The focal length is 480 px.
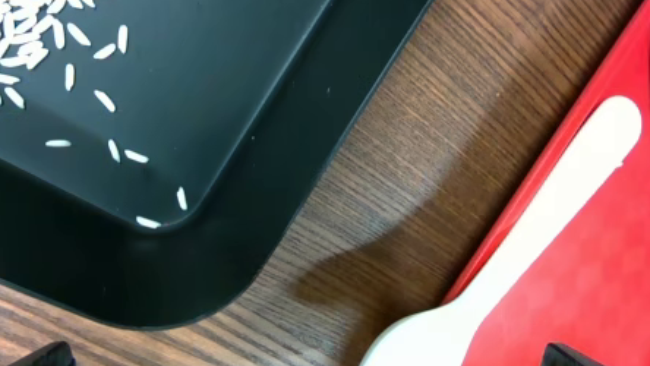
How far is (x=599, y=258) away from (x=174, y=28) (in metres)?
0.188

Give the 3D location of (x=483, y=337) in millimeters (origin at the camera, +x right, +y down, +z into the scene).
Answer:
(64, 62, 190)

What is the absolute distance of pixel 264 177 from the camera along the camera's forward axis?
0.402 ft

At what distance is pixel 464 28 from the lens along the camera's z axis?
0.159 meters

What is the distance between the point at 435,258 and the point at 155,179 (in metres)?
0.103

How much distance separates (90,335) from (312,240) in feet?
0.245

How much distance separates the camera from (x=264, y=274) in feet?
0.510

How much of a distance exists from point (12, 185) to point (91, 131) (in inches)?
0.93

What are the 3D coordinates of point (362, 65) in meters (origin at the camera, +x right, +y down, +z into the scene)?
(0.009, -0.028, 0.113)

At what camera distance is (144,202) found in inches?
5.33

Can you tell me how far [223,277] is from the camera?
0.112 metres

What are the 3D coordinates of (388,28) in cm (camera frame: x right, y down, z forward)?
(1.5, -3.6, 11.2)

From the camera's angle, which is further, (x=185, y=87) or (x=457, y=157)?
(x=457, y=157)

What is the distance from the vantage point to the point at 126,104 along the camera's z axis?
12.9cm

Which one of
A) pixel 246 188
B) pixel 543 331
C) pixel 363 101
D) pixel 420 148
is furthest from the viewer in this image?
pixel 543 331

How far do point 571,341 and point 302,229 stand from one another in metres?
0.139

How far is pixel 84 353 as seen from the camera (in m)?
0.141

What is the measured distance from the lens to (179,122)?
13.4 cm

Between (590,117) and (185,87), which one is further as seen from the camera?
(590,117)

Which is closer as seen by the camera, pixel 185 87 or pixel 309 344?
pixel 185 87

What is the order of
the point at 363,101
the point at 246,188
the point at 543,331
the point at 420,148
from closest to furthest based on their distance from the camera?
the point at 363,101
the point at 246,188
the point at 420,148
the point at 543,331

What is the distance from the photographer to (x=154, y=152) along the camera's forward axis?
0.438ft

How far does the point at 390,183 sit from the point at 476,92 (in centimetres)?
4.4
